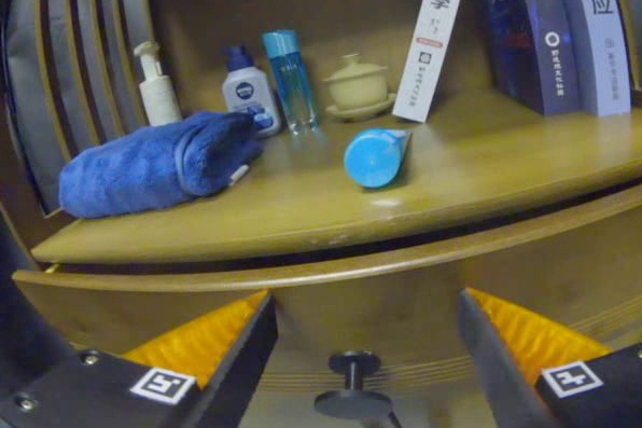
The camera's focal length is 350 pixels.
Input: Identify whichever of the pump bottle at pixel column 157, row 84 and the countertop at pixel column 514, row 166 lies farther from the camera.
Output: the pump bottle
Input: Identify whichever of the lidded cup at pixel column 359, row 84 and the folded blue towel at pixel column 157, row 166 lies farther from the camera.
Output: the lidded cup
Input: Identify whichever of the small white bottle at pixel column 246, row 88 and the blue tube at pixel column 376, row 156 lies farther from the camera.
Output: the small white bottle
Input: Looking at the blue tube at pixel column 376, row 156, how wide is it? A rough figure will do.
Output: 3 centimeters
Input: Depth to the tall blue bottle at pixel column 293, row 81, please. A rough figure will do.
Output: 40 centimeters
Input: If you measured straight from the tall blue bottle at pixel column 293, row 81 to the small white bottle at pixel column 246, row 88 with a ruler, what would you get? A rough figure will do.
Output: 7 centimeters
